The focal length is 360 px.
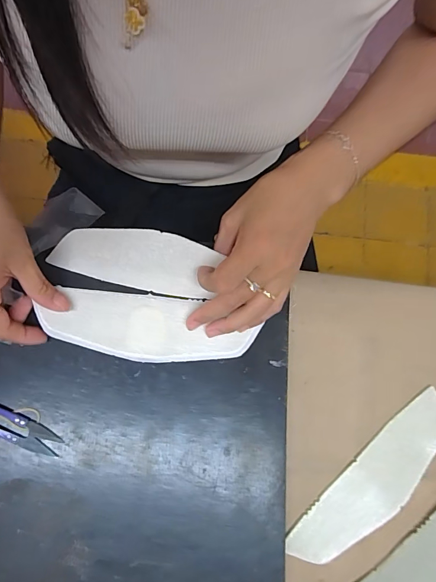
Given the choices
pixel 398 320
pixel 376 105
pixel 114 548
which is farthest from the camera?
pixel 398 320

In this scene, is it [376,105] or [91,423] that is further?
[376,105]

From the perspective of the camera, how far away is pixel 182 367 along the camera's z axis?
306 mm

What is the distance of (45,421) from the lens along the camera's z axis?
0.906ft

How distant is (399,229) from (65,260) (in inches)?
47.03

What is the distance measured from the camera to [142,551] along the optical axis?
26.5 cm

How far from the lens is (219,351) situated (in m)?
0.31

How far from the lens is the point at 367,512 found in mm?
325

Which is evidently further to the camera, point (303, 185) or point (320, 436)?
point (320, 436)

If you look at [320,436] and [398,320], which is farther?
[398,320]

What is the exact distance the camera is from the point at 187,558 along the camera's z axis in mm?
271

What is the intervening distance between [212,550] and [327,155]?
31.9cm

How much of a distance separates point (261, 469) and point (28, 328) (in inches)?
8.72

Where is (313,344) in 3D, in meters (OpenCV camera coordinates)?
(0.086, 0.053, 0.356)

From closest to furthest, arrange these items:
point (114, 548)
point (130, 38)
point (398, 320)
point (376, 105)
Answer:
point (130, 38) < point (114, 548) < point (376, 105) < point (398, 320)

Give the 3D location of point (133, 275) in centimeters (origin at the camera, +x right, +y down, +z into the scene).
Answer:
(-7.6, -1.2, 30.7)

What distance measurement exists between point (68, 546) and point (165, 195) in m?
0.34

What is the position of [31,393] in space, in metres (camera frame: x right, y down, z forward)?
(-0.159, 0.087, 0.280)

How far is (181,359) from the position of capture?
0.31 m

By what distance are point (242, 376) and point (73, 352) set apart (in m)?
0.15

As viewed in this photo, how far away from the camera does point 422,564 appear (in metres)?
0.31

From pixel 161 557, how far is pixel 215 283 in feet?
0.71

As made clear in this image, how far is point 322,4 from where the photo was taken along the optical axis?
0.668ft
